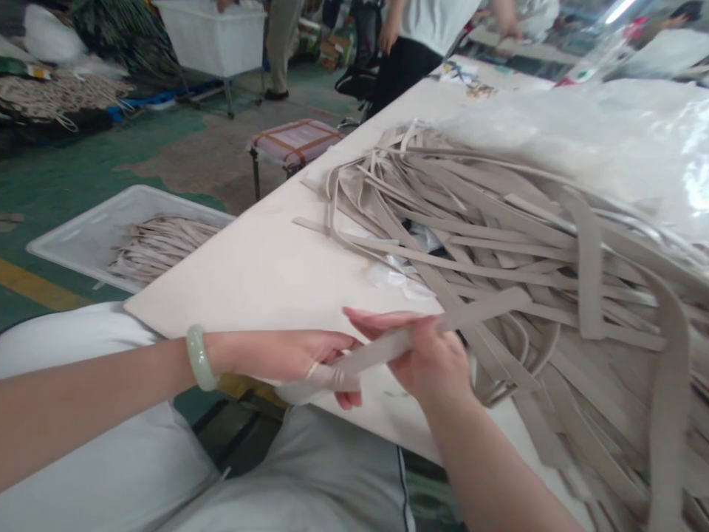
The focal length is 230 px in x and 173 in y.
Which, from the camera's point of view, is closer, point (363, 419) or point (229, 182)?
point (363, 419)

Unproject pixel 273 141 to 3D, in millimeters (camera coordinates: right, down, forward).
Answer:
(-691, -1402, 1897)

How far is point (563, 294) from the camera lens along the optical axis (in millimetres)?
380

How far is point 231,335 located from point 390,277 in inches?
10.85

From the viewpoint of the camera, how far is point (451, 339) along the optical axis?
9.06 inches

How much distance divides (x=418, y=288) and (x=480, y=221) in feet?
0.619

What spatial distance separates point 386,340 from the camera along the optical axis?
23.2 centimetres

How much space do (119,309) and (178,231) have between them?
0.710 metres

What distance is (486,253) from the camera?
430 mm

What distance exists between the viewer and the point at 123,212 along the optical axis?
0.790 m

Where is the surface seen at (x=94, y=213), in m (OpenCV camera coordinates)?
(-0.969, -0.265, 0.708)

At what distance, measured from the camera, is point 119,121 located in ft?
4.952

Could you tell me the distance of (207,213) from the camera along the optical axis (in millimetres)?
918

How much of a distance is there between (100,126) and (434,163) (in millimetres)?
2454

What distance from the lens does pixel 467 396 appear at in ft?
0.730

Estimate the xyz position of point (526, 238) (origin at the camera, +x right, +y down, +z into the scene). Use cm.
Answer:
(24.7, -5.3, 39.9)

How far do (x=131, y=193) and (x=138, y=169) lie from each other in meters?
0.866

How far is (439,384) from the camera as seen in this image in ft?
0.706

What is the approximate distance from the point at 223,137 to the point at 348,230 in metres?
2.212
